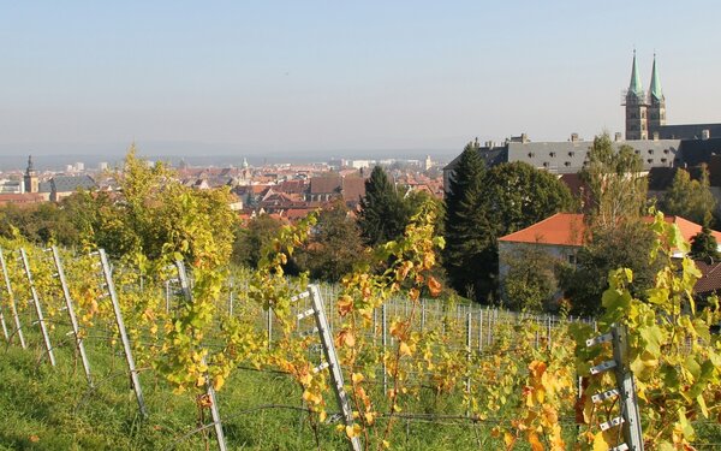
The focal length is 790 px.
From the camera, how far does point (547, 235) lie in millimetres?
34125

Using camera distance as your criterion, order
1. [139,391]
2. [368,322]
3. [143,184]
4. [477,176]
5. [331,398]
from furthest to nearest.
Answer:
[477,176], [143,184], [331,398], [139,391], [368,322]

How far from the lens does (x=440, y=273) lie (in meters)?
32.3

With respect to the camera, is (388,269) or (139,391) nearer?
(388,269)

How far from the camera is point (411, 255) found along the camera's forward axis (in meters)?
5.33

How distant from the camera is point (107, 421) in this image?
648cm

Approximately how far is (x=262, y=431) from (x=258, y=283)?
2.18 meters

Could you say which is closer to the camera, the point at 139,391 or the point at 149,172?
the point at 139,391

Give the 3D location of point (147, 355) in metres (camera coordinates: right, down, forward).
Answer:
(-2.22, 1.35, 8.23)

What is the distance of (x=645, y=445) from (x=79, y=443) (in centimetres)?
432

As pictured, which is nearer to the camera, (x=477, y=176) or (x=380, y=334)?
(x=380, y=334)

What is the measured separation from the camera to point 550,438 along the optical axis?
3.80 meters

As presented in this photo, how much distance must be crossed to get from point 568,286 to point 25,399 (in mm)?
22714

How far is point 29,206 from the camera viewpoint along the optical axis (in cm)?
6006

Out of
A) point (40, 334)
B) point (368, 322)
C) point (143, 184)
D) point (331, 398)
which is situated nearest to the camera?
point (368, 322)

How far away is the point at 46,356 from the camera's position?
864 cm

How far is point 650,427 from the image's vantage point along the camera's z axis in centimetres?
346

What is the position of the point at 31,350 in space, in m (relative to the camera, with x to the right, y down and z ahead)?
(-3.84, 1.46, 9.24)

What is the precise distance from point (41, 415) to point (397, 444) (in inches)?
118

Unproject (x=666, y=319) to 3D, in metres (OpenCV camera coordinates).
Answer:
(1.46, 0.45, 3.78)

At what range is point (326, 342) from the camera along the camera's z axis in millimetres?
4082

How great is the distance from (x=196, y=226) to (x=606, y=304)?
340 cm

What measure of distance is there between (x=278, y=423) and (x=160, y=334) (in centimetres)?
519
